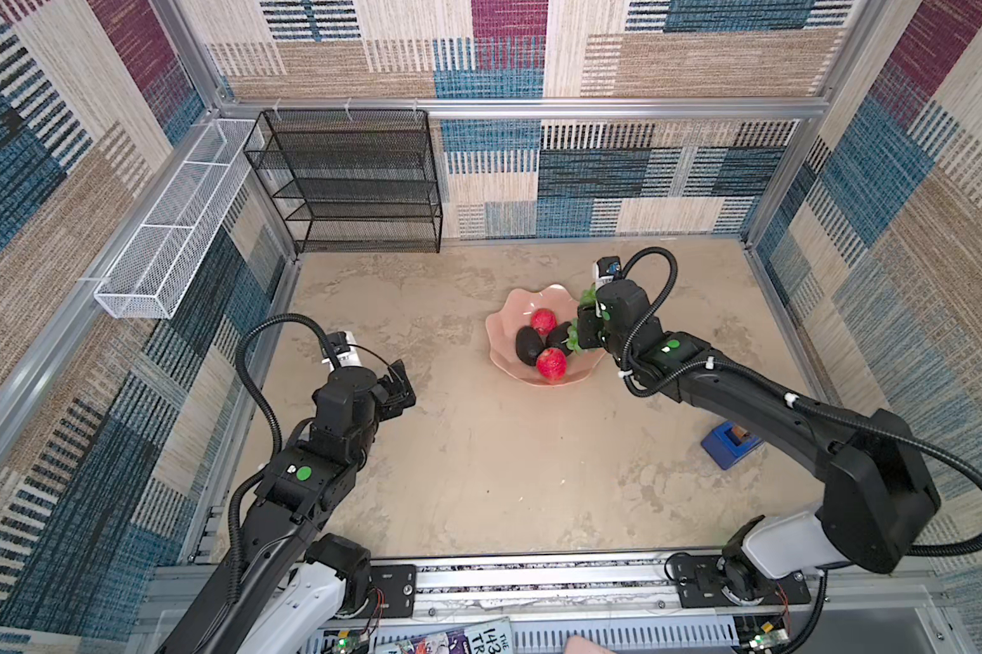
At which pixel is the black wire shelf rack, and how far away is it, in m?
(338, 186), 1.141 m
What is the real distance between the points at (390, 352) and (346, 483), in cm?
49.5
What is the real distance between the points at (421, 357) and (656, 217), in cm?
68.9
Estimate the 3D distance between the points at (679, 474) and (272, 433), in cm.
67.6
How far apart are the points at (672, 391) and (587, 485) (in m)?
0.334
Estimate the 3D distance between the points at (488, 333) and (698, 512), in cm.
49.8
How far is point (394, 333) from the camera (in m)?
1.057
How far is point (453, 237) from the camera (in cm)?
126.4
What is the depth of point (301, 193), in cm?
110.9
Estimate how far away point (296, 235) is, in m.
1.244
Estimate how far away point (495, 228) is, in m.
1.249
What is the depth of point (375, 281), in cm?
116.4
